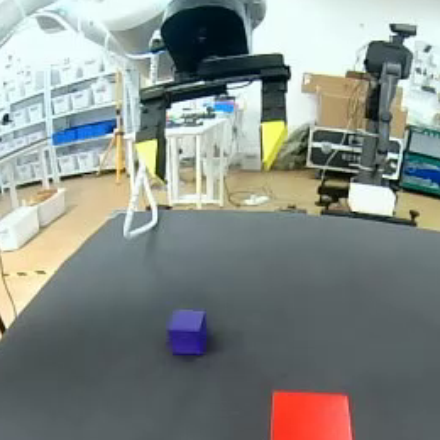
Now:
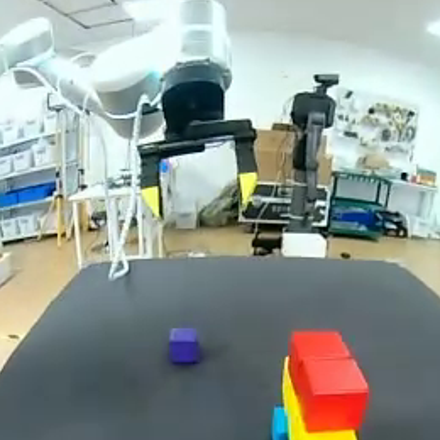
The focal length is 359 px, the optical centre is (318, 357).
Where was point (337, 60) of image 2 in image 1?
[418, 11]
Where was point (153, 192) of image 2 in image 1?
[153, 144]
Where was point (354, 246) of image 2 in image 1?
[424, 203]
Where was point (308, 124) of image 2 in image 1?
[383, 74]
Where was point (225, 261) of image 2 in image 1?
[267, 220]
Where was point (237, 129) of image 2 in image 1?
[264, 66]
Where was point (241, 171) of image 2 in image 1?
[267, 117]
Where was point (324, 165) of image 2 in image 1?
[397, 117]
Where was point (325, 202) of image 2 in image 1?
[398, 155]
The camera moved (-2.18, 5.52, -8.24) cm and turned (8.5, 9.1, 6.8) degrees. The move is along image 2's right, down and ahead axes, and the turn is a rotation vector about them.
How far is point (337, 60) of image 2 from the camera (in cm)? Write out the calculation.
In image 1: (418, 11)
Lens distortion: too large to triangulate
Depth by eye: about 322.3 cm
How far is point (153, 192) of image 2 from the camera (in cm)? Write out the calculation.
In image 1: (153, 144)
Lens distortion: too large to triangulate
Depth by eye: about 31.7 cm
